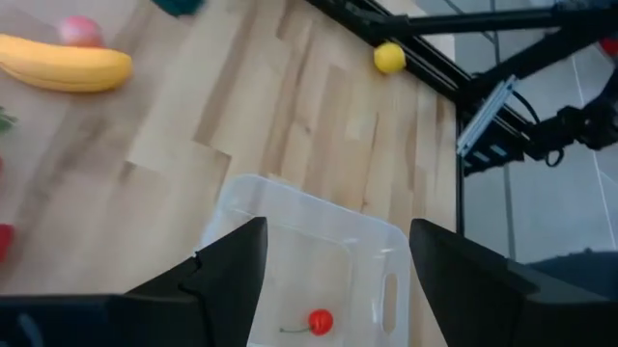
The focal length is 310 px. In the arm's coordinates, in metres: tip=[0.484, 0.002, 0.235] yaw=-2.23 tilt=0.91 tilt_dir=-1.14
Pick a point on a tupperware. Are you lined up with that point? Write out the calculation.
Tupperware: pixel (308, 260)
Where the gripper would land if lowered straight down: (200, 284)
Gap right in the image ≈ 0.111 m
Gap up in the image ≈ 0.030 m
Image right, in the arm's axes = (cos(yaw), sin(yaw)) = (cos(-2.23), sin(-2.23)) = (-0.612, -0.790)
Image up, in the arm's axes = (-sin(yaw), cos(yaw)) = (0.790, -0.612)
Move = gap right · image right + gap up · image up = 0.111 · (-0.612, -0.790) + 0.030 · (0.790, -0.612) = (-0.044, -0.106) m
Goal = tip + move = (0.484, 0.002) + (-0.044, -0.106) = (0.440, -0.104) m
Length of the move = √((-0.044)² + (-0.106)²) = 0.115 m
Lined up (within 0.02 m)? 0.115 ≥ 0.02, so no
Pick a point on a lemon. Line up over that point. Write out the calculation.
Lemon: pixel (388, 58)
Where the gripper would land if lowered straight down: (200, 284)
Gap right in the image ≈ 0.222 m
Gap up in the image ≈ 0.339 m
Image right, in the arm's axes = (cos(yaw), sin(yaw)) = (cos(-2.23), sin(-2.23)) = (-0.612, -0.790)
Image up, in the arm's axes = (-sin(yaw), cos(yaw)) = (0.790, -0.612)
Move = gap right · image right + gap up · image up = 0.222 · (-0.612, -0.790) + 0.339 · (0.790, -0.612) = (0.132, -0.383) m
Goal = tip + move = (0.484, 0.002) + (0.132, -0.383) = (0.616, -0.381) m
Length of the move = √(0.132² + (-0.383)²) = 0.405 m
Lined up already (within 0.02 m)? 0.405 ≥ 0.02, so no
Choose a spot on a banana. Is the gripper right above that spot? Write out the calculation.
Banana: pixel (66, 64)
Where the gripper would land if lowered straight down: (200, 284)
Gap right in the image ≈ -0.137 m
Gap up in the image ≈ 0.156 m
Image right, in the arm's axes = (cos(yaw), sin(yaw)) = (cos(-2.23), sin(-2.23)) = (-0.612, -0.790)
Image up, in the arm's axes = (-sin(yaw), cos(yaw)) = (0.790, -0.612)
Move = gap right · image right + gap up · image up = -0.137 · (-0.612, -0.790) + 0.156 · (0.790, -0.612) = (0.207, 0.013) m
Goal = tip + move = (0.484, 0.002) + (0.207, 0.013) = (0.691, 0.015) m
Length of the move = √(0.207² + 0.013²) = 0.207 m
Lined up (within 0.02 m)? 0.207 ≥ 0.02, so no
